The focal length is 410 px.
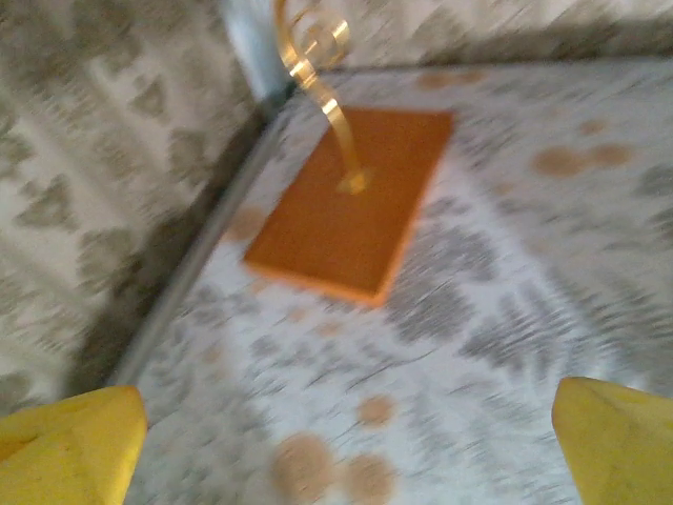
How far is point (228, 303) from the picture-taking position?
328 mm

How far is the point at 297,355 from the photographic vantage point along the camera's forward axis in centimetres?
28.7

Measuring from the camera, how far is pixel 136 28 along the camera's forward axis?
0.36m

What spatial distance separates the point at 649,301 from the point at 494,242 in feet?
0.33

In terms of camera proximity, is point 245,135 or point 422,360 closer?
point 422,360

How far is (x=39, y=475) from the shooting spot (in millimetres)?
64

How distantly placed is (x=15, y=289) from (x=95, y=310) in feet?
0.23

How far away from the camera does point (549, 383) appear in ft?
0.78

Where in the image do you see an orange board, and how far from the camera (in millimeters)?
(352, 210), 335 millimeters

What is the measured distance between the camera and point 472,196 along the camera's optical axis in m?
0.34

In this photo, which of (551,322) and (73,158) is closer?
(551,322)

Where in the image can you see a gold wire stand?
(304,73)

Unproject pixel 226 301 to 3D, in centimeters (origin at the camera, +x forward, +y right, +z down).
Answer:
(33.0, -9.1, 3.9)

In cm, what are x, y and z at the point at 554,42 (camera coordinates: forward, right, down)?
(42.4, 22.4, -22.0)

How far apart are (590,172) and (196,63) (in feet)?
1.30

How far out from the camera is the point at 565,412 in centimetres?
8.9

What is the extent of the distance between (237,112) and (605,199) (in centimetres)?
40.8

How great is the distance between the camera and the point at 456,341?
26.6 centimetres

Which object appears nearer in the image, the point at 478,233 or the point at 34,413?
the point at 34,413
